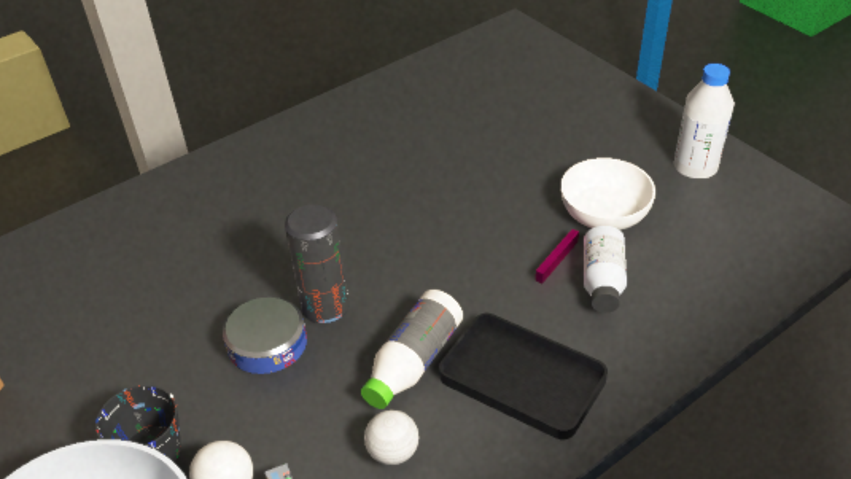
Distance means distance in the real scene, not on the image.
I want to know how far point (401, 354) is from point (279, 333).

14 centimetres

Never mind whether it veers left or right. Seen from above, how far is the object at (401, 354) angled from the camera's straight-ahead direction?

33 deg

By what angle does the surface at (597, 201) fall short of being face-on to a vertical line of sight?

0 deg

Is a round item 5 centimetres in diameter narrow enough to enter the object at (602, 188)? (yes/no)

yes

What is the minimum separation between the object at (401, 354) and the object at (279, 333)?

8 centimetres

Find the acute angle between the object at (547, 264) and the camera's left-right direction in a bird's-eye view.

54 deg

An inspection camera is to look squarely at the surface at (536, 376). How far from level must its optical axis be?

90 deg

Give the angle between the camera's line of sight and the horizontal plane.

43 deg

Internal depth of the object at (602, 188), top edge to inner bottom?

3 centimetres

